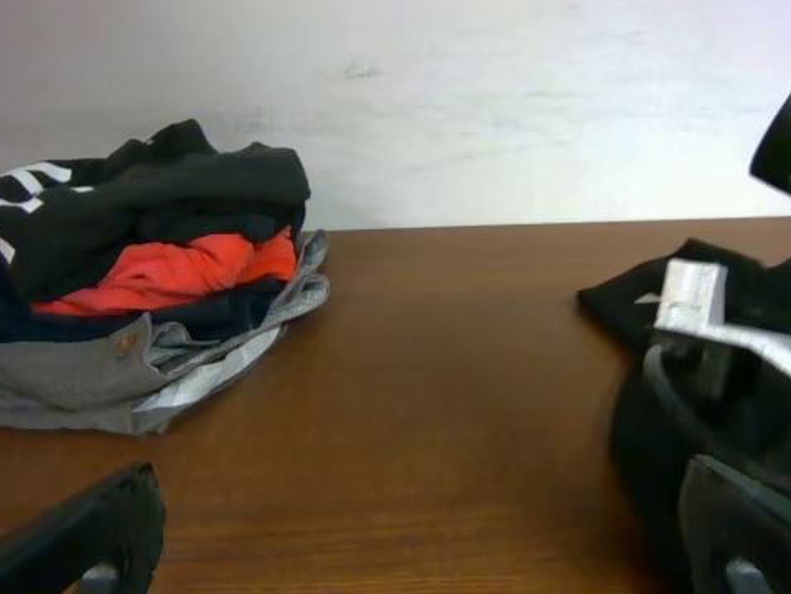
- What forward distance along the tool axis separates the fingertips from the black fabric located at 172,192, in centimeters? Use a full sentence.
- Projected onto the approach axis, the distance from the fingertips to the black fabric located at 172,192 comes to 29.4 centimeters.
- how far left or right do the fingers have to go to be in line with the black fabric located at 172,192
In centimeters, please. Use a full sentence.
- Relative to the jaws, the side-to-side position of the black fabric located at 172,192 is 17.6 centimeters left.
